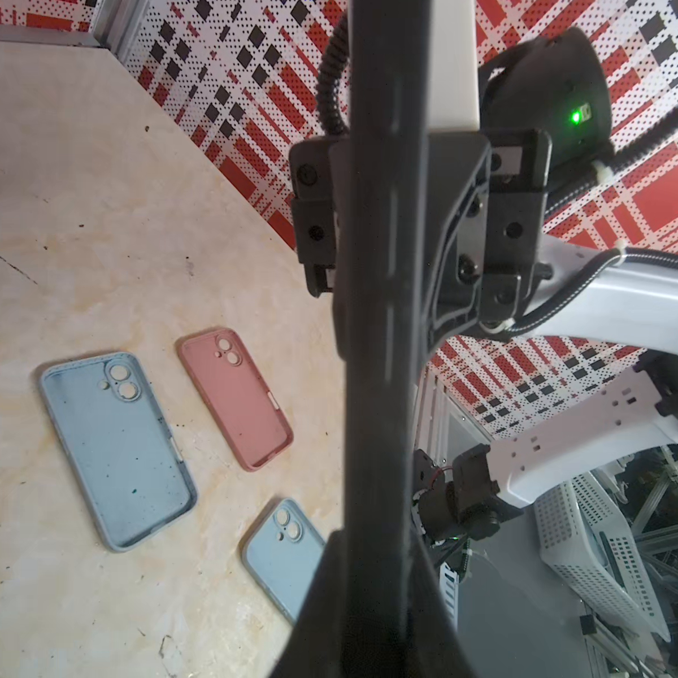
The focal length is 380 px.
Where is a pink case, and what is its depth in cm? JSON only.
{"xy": [233, 389], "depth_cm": 42.4}
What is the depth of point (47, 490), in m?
0.274
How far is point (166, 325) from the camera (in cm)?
40.5
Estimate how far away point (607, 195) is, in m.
0.564
